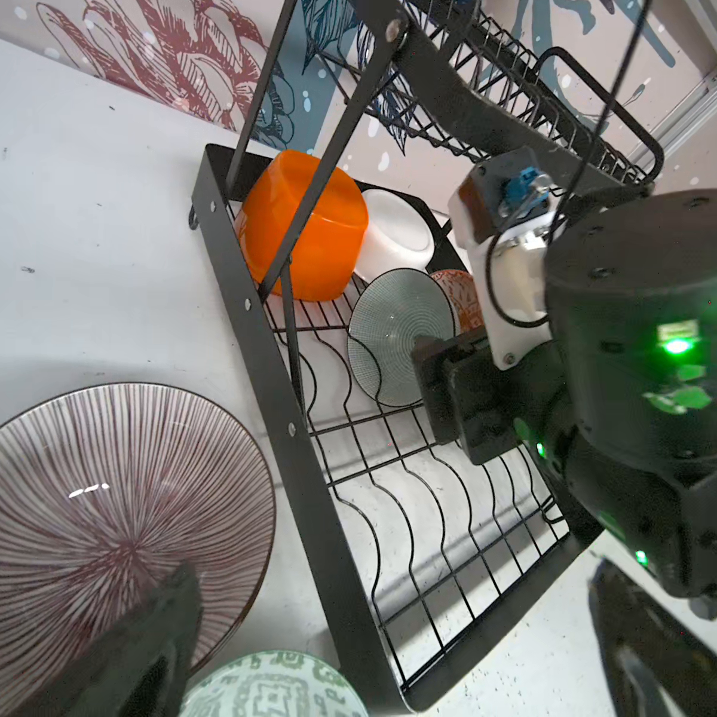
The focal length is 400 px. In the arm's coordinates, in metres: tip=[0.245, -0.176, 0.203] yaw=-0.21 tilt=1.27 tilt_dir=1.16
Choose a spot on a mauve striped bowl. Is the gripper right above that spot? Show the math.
Mauve striped bowl: at (82, 527)
Going straight down, the gripper lands at: (222, 663)
Gap right in the image ≈ -0.073 m
Gap up in the image ≈ 0.043 m
Image right, in the arm's axes = (cos(yaw), sin(yaw)) = (cos(-0.21), sin(-0.21)) = (0.978, -0.208)
Image up, in the arm's axes = (-sin(yaw), cos(yaw)) = (0.208, 0.978)
Move = gap right × image right + gap up × image up = -0.073 × (0.978, -0.208) + 0.043 × (0.208, 0.978) = (-0.062, 0.057) m
New position = tip + move = (0.245, -0.176) + (-0.062, 0.057) = (0.183, -0.119) m
Length of the move = √((-0.062)² + 0.057²) = 0.084 m
Lined up (within 0.02 m)? 0.084 ≥ 0.02, so no
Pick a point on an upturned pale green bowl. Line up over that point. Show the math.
Upturned pale green bowl: at (269, 686)
Going straight down, the gripper lands at: (222, 663)
Gap right in the image ≈ 0.028 m
Gap up in the image ≈ -0.006 m
Image right, in the arm's axes = (cos(yaw), sin(yaw)) = (cos(-0.21), sin(-0.21)) = (0.978, -0.208)
Image up, in the arm's axes = (-sin(yaw), cos(yaw)) = (0.208, 0.978)
Move = gap right × image right + gap up × image up = 0.028 × (0.978, -0.208) + (-0.006) × (0.208, 0.978) = (0.026, -0.012) m
New position = tip + move = (0.245, -0.176) + (0.026, -0.012) = (0.271, -0.188) m
Length of the move = √(0.026² + (-0.012)²) = 0.029 m
Lined up before moving (within 0.02 m)? 0.029 ≥ 0.02, so no
